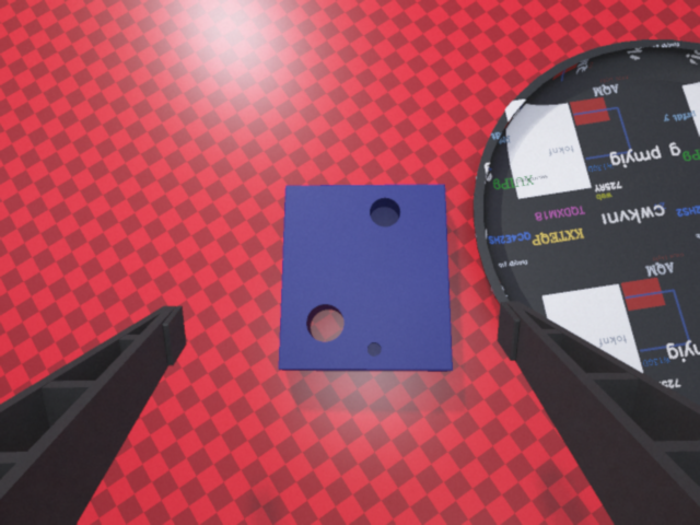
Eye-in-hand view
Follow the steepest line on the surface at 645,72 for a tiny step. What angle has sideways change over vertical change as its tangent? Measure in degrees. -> 66 deg.
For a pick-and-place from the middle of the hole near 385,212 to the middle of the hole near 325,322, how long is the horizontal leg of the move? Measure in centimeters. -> 5.1 cm.
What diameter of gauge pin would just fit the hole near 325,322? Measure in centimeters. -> 1.5 cm.
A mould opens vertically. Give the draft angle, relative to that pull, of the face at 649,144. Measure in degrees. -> 90 deg.
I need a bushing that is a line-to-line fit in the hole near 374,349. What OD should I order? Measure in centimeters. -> 0.5 cm.
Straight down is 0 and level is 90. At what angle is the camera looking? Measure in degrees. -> 14 deg.
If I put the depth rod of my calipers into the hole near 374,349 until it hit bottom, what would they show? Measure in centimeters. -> 0.4 cm.
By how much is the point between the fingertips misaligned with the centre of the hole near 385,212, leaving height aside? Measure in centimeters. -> 5.2 cm.
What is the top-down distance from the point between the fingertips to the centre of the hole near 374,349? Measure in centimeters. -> 1.2 cm.
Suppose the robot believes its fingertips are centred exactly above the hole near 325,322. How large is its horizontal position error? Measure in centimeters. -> 1.0 cm.
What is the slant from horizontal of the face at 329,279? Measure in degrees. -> 0 deg.
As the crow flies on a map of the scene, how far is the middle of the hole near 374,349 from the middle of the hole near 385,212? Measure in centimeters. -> 5.6 cm.
